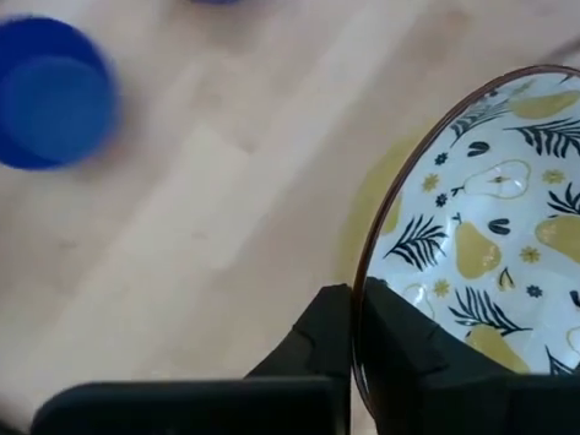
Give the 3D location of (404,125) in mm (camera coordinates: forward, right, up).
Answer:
(389, 113, 91)

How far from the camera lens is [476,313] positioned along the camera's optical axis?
15.3 centimetres

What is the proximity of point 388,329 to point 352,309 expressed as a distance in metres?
0.014

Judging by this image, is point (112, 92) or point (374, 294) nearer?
point (374, 294)

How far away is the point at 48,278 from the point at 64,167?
0.324ft

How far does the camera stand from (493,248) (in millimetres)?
156

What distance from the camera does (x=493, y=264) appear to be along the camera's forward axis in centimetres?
15.6

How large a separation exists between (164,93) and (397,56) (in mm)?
227

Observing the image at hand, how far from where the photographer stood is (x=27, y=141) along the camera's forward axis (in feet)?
1.150

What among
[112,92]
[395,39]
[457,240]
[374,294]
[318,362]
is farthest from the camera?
[395,39]

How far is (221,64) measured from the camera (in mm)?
375

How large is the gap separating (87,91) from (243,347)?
0.270 metres

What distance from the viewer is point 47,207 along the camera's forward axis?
35.8cm

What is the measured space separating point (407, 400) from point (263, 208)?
0.318 metres

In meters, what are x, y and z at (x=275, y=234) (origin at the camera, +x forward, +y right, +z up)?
(0.375, -0.013, -0.016)

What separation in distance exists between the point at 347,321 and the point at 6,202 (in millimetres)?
379

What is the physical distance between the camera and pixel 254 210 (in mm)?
374

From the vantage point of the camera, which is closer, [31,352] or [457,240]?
[457,240]

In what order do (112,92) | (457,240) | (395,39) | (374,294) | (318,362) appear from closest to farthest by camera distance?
(318,362) < (374,294) < (457,240) < (112,92) < (395,39)

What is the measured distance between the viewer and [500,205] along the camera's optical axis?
153mm

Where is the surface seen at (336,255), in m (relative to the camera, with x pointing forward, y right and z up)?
(0.379, 0.045, -0.037)

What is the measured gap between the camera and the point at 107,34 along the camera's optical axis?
36.5 centimetres

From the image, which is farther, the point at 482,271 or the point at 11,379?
the point at 11,379
